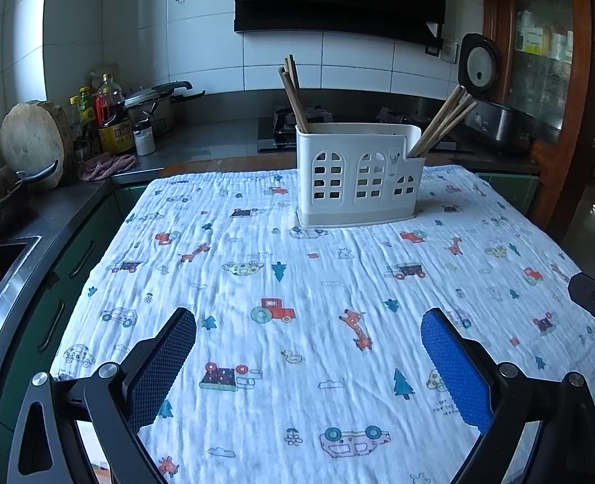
shallower of the surface at x=223, y=414 and the surface at x=265, y=316 = surface at x=223, y=414
camera depth of the surface at x=230, y=122 (inches) = 41.0
the surface at x=223, y=414 → the surface at x=496, y=324 length (inches) = 11.9
depth margin the surface at x=304, y=148 over the surface at x=496, y=324 (inches) = 3.8
the surface at x=206, y=280 z-depth (inches) = 13.0
the surface at x=347, y=318 z distance from camera (inches) = 11.2
